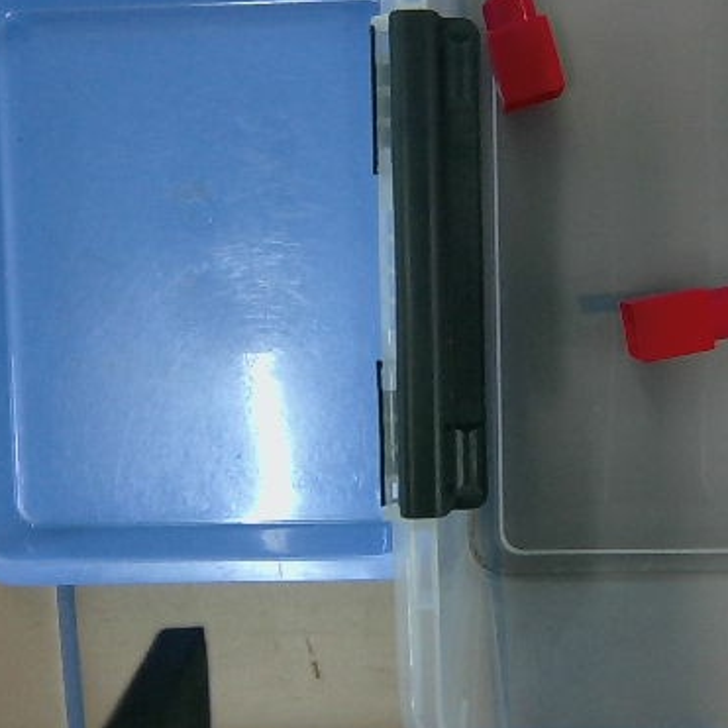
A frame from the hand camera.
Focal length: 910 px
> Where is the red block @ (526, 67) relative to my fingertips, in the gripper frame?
Right 4.0 centimeters, then up 14.6 centimeters, then forward 31.1 centimeters
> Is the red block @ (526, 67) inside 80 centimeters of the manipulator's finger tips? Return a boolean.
True
